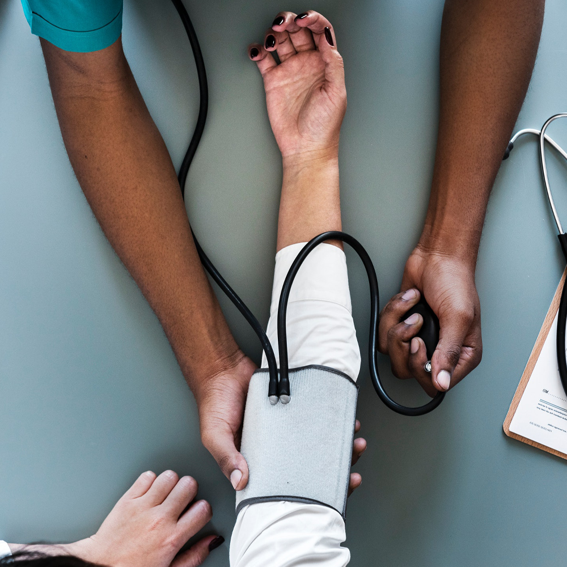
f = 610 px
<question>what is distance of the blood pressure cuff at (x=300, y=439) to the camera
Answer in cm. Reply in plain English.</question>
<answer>It's about 58.1 centimetres away.</answer>
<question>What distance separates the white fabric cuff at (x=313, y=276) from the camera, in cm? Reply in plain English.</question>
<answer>Looks like 66.6 centimetres.</answer>
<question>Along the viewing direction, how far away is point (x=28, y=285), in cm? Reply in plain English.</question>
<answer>Roughly 73.7 centimetres.</answer>
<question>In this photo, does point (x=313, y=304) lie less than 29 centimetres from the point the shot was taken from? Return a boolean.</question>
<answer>false</answer>
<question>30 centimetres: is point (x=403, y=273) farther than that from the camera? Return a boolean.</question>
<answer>true</answer>
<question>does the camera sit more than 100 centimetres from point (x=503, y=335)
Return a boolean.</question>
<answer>false</answer>
